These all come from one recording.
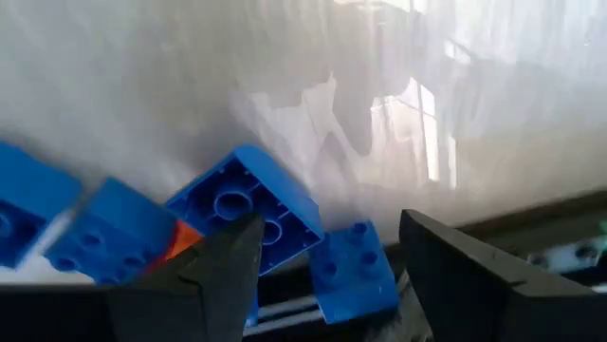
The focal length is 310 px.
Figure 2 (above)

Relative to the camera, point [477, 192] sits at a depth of 13 cm.
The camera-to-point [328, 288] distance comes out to 11 cm.
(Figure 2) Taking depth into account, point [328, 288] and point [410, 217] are 4 cm apart.
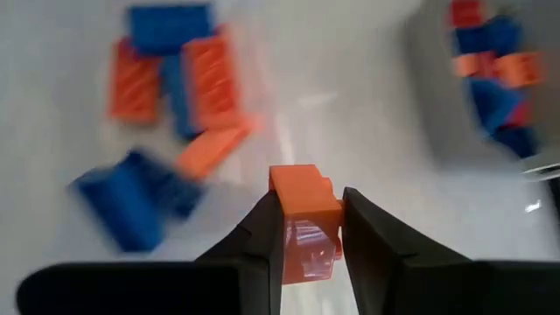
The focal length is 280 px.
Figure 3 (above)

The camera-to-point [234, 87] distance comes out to 21 cm.
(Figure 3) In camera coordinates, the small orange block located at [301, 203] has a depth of 9 cm.
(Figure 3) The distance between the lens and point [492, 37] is 29 cm.
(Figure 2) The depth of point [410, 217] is 10 cm.
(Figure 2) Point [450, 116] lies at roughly 11 cm from the camera.
